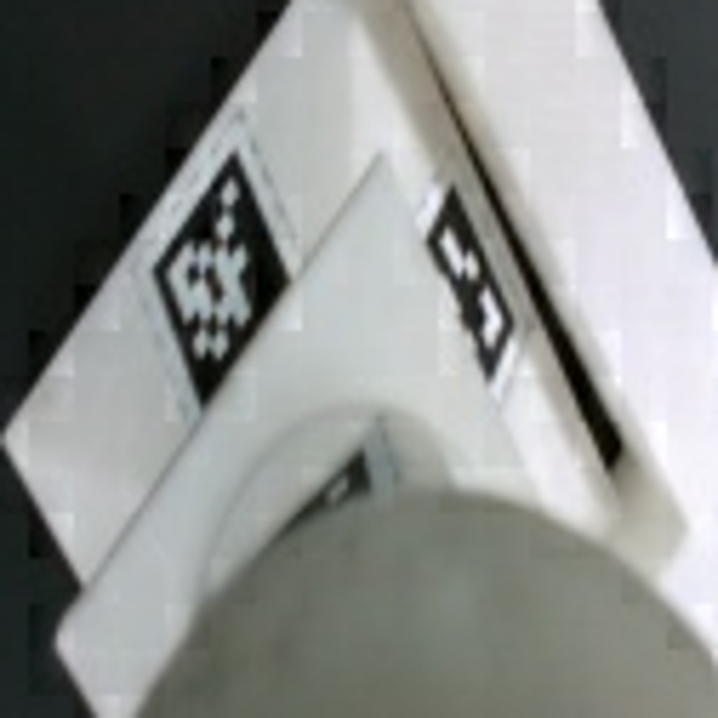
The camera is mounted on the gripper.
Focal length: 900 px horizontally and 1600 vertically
1. Find the depth of the spot at pixel (x=31, y=99). A rough figure will do. Say it as you would aloud.
seventeen centimetres
2. which is deeper the spot at pixel (x=373, y=54) or the spot at pixel (x=128, y=606)
the spot at pixel (x=373, y=54)
3. In this image, which is closer: the spot at pixel (x=48, y=618) or the spot at pixel (x=367, y=259)?
the spot at pixel (x=367, y=259)
4. I want to know how far the spot at pixel (x=299, y=213) is from the camera. A rough figure will do. Say it as you would aloud.
sixteen centimetres
5. Compute the depth of the spot at pixel (x=59, y=71) in camera coordinates. A rough figure will do. Say it as you would aloud.
seventeen centimetres
